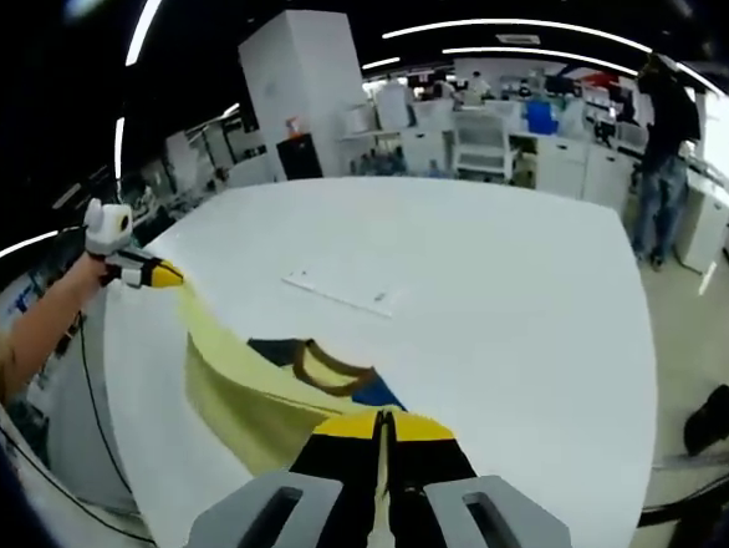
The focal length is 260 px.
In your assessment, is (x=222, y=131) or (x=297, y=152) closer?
(x=297, y=152)

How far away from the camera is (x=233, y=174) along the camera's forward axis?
181.1cm

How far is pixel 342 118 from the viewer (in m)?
2.62

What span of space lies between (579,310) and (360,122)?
8.157 ft

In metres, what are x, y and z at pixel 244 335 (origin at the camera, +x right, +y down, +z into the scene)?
(-0.225, 0.113, 0.447)

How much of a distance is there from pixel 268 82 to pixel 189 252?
2.65 meters

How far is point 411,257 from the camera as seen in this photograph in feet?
1.71

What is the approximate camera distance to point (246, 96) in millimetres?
2707

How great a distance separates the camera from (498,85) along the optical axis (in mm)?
4184

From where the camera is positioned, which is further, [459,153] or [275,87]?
[275,87]

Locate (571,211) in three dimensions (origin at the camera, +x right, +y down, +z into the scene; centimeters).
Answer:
(56.0, -18.0, 54.1)

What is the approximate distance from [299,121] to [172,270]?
2.77 meters

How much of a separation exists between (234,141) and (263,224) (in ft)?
15.94

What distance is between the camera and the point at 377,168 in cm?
243.7

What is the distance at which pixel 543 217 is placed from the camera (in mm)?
543

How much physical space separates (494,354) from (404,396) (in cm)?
13.2

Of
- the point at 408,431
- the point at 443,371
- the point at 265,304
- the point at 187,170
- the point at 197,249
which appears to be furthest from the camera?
the point at 187,170

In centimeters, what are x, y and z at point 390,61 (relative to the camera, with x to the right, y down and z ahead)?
(47.8, -455.2, 426.3)

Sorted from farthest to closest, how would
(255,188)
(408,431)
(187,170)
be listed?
(187,170) → (255,188) → (408,431)

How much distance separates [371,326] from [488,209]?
0.45 m

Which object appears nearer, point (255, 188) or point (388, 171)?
point (255, 188)

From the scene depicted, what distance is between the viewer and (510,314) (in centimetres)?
35.2

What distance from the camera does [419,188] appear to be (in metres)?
0.81
